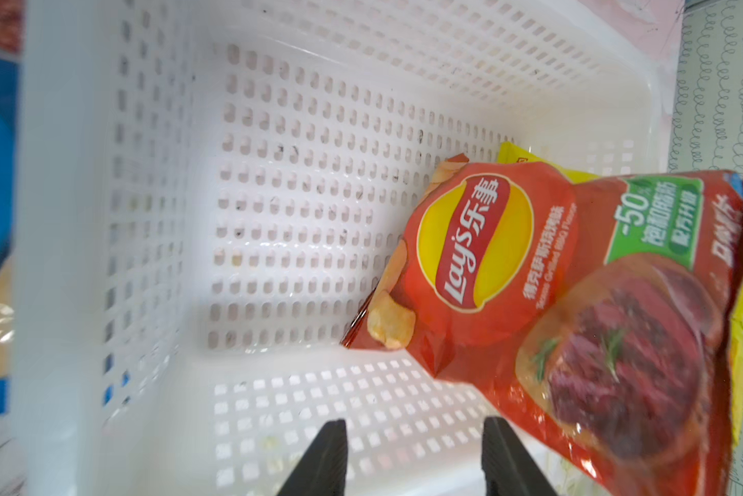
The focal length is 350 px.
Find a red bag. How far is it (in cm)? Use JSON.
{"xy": [556, 293], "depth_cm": 16.0}
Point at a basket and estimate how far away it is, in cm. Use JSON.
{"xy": [255, 90], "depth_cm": 20.9}
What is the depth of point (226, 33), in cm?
20.1
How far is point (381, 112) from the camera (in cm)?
25.4
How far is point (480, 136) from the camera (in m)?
0.309
